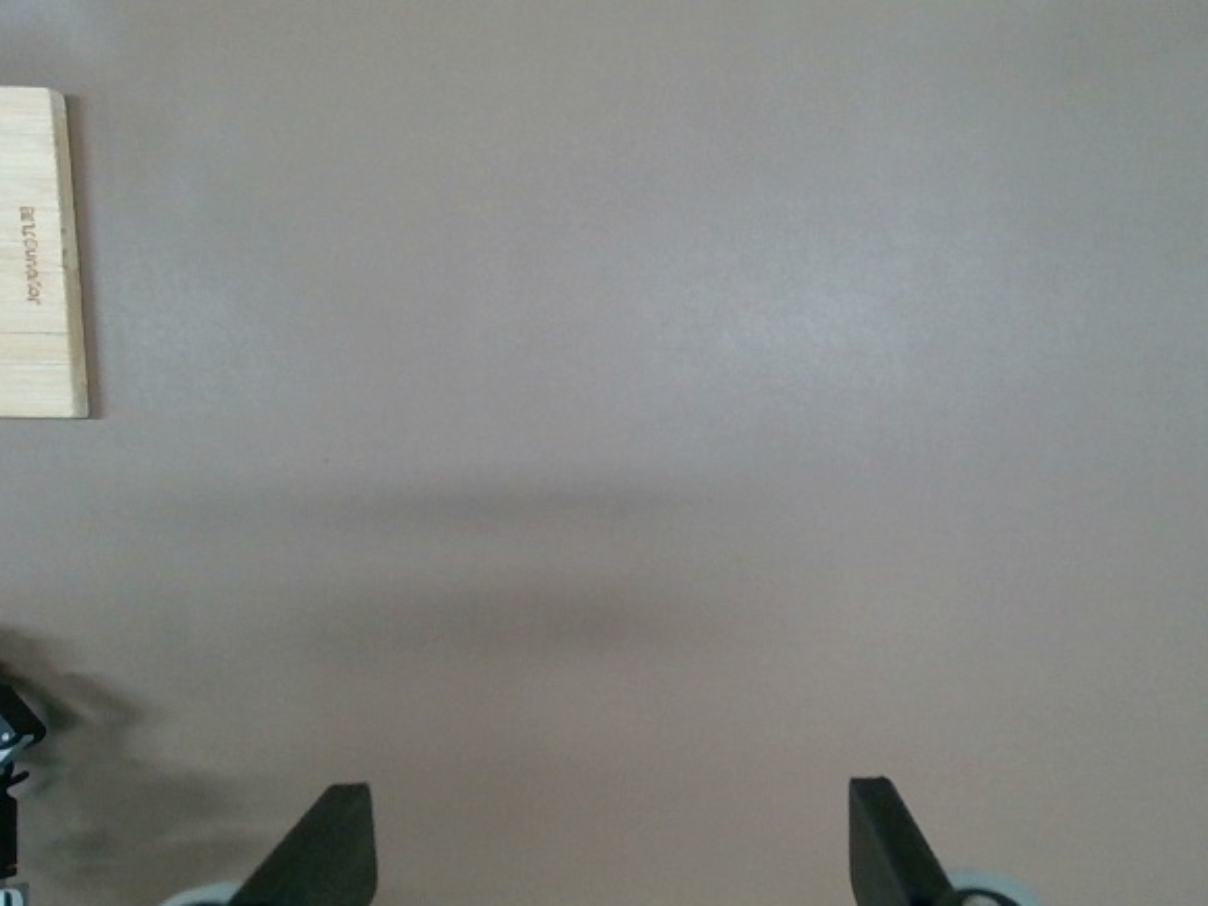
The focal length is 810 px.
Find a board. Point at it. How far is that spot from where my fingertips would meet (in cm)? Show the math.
Where the fingertips would meet: pixel (615, 788), depth ≈ 16.4 cm
Board: pixel (36, 249), depth ≈ 58.7 cm
Ahead = object depth − fingertip depth = 58.7 − 16.4 = 42.3 cm
Right of the fingertips ≈ -45.3 cm
Down from the fingertips ≈ -23.9 cm
Total distance = √(ahead² + right² + down²) = √(42.3² + (-45.3)² + (-23.9)²) = 66.4 cm
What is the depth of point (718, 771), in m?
0.653
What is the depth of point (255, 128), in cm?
59.2
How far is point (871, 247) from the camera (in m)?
0.593
